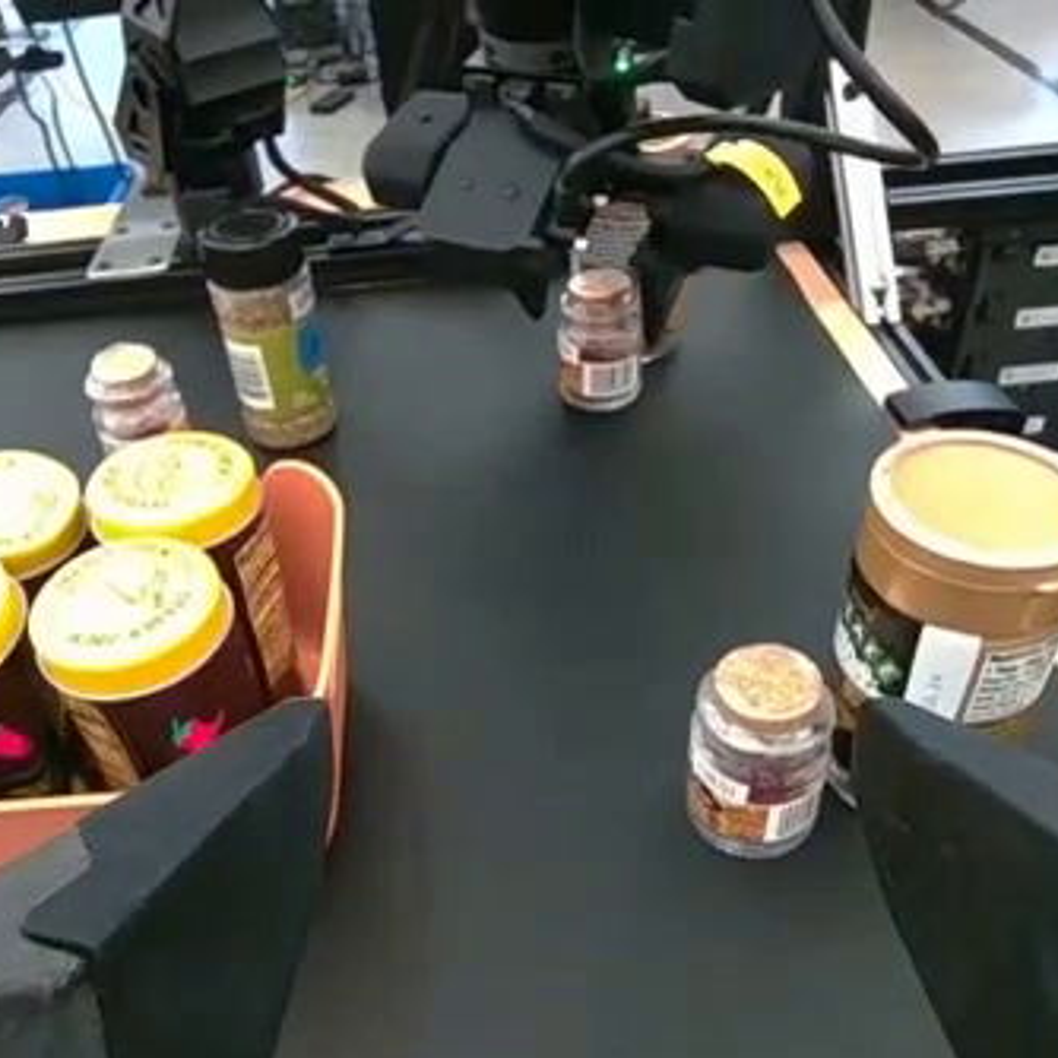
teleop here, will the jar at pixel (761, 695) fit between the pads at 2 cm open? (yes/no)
no
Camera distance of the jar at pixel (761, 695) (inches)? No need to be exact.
approximately 11 in
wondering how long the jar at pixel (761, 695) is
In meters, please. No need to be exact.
approximately 0.07 m
